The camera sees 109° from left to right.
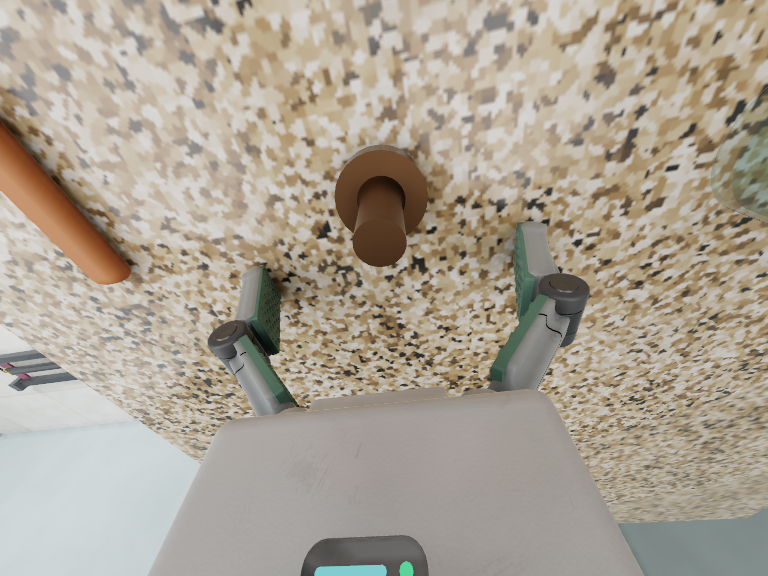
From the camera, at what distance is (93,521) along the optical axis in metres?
1.579

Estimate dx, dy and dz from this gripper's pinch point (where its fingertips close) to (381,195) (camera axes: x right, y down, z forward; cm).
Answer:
(-0.3, -2.0, -5.5)

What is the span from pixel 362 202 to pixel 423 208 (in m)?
0.033

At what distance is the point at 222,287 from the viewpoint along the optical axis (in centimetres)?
16.9

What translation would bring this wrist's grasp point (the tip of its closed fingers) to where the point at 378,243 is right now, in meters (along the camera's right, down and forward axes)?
(-0.004, 0.000, -0.067)

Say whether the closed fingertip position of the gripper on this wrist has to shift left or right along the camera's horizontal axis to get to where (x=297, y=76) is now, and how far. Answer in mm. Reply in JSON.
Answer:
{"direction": "left", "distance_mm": 36}

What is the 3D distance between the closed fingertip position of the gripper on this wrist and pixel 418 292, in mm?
29

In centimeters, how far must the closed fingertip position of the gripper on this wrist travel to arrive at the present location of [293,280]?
5.8

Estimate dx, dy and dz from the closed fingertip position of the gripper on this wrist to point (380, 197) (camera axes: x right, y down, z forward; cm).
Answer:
(-0.4, -1.9, -5.7)

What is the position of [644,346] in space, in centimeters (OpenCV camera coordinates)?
(18.9, 4.2, 19.9)

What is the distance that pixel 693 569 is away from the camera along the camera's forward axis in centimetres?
82.6

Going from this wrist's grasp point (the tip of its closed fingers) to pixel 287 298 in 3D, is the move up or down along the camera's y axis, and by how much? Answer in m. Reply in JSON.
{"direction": "down", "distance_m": 0.021}

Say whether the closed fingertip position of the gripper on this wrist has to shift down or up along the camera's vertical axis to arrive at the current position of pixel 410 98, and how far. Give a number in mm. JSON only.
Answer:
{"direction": "up", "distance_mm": 62}

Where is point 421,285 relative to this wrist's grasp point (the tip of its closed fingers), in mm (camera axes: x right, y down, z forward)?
(21, 13, 9)

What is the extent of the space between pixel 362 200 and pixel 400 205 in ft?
0.050

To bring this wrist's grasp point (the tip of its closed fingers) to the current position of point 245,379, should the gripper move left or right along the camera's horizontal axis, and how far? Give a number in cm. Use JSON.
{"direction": "left", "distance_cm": 5.3}

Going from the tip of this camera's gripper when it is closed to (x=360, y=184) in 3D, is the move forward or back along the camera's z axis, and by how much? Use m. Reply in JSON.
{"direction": "back", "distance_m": 0.038}

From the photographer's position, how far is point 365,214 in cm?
9.1

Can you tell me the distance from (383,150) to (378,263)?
0.163ft

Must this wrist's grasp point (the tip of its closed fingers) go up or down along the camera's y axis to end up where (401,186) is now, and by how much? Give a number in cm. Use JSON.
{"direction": "up", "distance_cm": 3.0}
